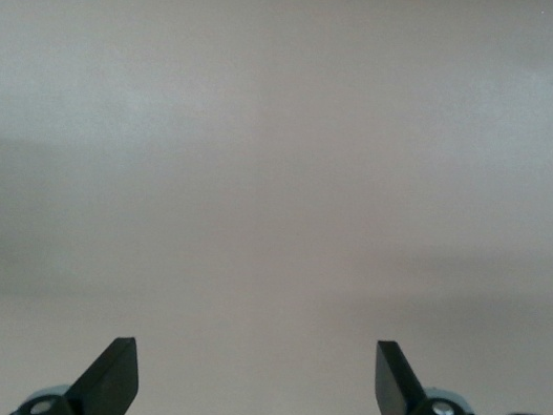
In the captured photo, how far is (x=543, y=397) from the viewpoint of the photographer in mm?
559

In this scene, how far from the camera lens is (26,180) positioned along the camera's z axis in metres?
0.562

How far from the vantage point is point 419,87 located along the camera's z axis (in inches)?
20.77

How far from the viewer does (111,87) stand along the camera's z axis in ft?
1.789

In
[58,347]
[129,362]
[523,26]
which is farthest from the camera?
[58,347]

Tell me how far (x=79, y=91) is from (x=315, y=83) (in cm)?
31.7

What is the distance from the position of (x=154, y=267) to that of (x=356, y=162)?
1.019 ft

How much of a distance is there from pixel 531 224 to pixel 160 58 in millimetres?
547

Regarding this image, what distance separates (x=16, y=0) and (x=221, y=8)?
0.274 m

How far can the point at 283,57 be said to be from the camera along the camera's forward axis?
0.532 meters

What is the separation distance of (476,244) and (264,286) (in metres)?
0.295

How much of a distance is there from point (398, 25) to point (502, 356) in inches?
18.66

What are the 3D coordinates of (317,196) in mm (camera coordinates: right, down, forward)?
(55, -14, 547)

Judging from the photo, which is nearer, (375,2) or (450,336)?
(375,2)

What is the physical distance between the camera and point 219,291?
0.566m

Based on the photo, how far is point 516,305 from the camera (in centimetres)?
54.9

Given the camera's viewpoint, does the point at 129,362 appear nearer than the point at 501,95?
Yes

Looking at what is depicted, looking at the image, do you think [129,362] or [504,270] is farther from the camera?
[504,270]

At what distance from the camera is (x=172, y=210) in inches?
21.95

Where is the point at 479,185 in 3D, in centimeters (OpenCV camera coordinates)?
(27.3, -3.0, 53.6)

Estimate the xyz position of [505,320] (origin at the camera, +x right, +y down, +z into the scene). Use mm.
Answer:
(317, 157, 552)

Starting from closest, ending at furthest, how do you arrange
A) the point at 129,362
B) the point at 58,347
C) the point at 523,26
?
the point at 129,362, the point at 523,26, the point at 58,347

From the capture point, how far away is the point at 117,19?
536 millimetres
